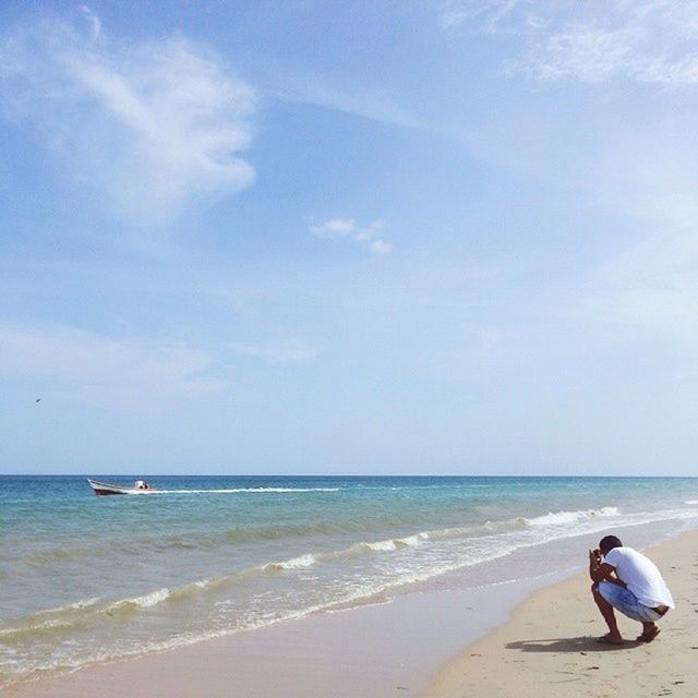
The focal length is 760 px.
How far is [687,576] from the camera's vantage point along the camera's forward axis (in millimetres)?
12539

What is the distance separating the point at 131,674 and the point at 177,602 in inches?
148

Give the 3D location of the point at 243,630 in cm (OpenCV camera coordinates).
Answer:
(-123, 329, 888)

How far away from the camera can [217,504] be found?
39.9 m

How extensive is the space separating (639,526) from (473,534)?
25.5 ft

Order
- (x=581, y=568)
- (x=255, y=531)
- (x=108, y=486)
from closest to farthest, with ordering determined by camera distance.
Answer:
(x=581, y=568) < (x=255, y=531) < (x=108, y=486)

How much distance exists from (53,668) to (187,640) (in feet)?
5.03

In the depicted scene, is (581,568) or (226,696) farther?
(581,568)

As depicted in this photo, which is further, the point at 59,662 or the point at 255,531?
the point at 255,531

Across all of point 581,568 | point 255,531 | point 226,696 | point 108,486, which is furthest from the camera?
point 108,486

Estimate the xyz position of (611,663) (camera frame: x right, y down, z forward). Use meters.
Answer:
(2.32, 2.78, 6.72)

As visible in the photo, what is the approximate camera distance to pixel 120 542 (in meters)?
17.7

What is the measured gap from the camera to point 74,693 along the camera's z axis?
634cm

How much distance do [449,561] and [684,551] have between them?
552cm

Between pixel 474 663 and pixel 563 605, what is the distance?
11.6 ft

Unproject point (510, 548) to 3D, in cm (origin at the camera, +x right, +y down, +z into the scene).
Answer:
(393, 483, 1847)

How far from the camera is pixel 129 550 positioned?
16.5 metres

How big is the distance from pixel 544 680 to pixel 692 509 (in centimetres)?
3597

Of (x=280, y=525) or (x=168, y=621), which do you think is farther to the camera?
(x=280, y=525)

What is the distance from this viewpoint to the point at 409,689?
20.9 ft

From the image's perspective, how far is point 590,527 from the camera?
25.7 metres

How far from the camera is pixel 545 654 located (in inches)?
287

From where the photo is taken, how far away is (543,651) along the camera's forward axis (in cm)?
745
